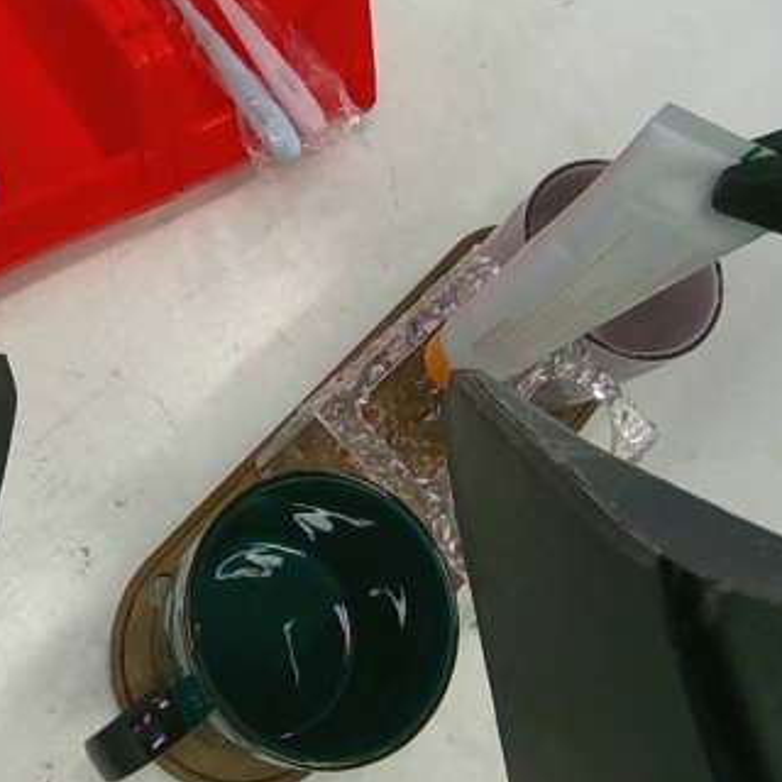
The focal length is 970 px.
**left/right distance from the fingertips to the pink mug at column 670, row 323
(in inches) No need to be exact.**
7 inches to the right or so.

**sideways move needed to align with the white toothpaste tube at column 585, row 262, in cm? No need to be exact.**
10 centimeters to the right, approximately.

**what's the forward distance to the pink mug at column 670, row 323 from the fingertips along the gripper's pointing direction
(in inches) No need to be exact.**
6 inches ahead.

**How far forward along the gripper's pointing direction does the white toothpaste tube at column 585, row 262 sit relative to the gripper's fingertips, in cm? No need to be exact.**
9 centimeters forward.

